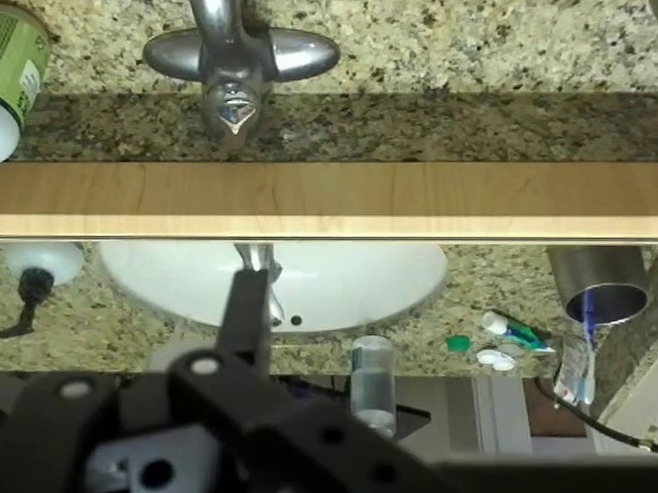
| less depth (point [480, 337] vs point [372, 174]) | point [372, 174] |
| point [558, 194] range from camera | 0.55m |
| 3D dist point [511, 408] to point [481, 142] | 1.87m |
| nearest pick (point [511, 408], point [268, 206]) | point [268, 206] |
| viewer distance to point [481, 142] | 0.59m |
